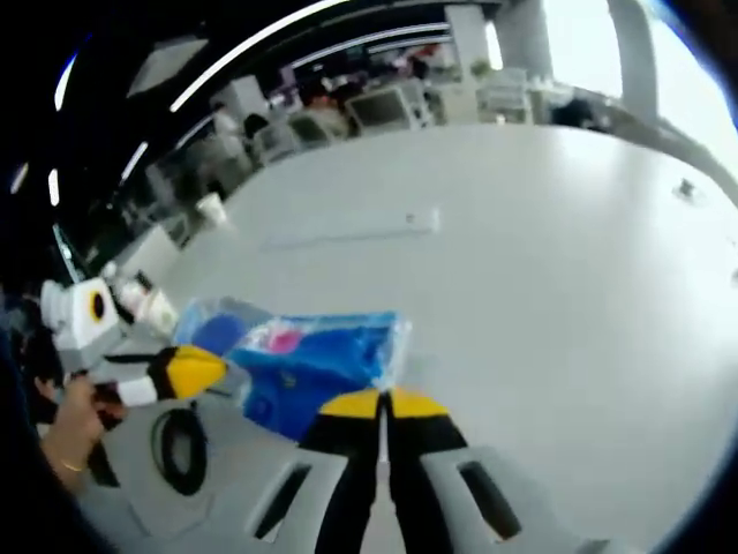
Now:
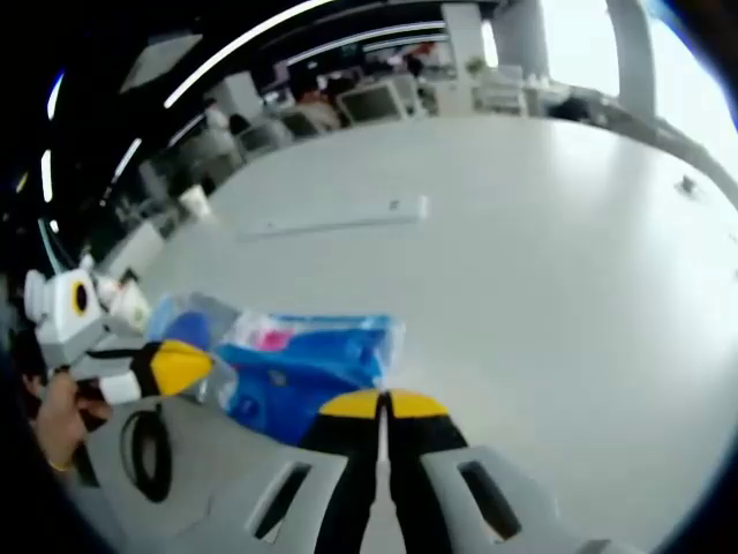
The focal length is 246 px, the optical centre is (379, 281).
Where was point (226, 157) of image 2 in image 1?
[234, 161]
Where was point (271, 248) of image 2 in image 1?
[295, 256]
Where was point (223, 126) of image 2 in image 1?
[231, 130]
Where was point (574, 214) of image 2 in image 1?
[572, 222]
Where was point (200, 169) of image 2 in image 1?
[207, 172]
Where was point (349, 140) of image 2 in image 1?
[360, 149]
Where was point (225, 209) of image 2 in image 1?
[243, 217]
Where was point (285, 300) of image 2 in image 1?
[312, 304]
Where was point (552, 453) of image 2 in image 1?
[547, 432]
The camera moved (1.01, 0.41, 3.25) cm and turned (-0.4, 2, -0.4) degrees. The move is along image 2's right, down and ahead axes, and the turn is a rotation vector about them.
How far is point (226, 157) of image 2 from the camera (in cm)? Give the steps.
Match in image 1: (234, 161)
Lens distortion: too large to triangulate
Depth ~ 250.9 cm
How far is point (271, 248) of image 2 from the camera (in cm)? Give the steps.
Match in image 1: (295, 256)
Lens distortion: too large to triangulate
Depth ~ 30.8 cm
